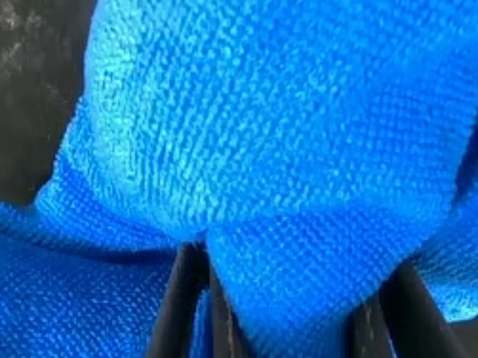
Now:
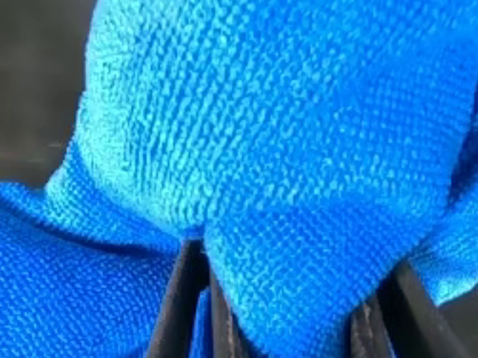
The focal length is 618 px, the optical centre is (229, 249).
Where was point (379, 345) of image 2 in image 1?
on the gripper
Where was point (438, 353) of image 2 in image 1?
on the gripper
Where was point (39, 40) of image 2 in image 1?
out of view
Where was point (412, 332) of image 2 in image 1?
on the gripper
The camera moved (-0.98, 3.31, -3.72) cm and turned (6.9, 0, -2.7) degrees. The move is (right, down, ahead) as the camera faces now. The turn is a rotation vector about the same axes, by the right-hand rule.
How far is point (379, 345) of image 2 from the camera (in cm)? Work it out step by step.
In image 1: it moves with the camera, so can't triangulate
Estimated depth ≈ 9.6 cm
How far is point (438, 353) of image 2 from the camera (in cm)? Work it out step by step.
In image 1: it moves with the camera, so can't triangulate
Estimated depth ≈ 9.3 cm
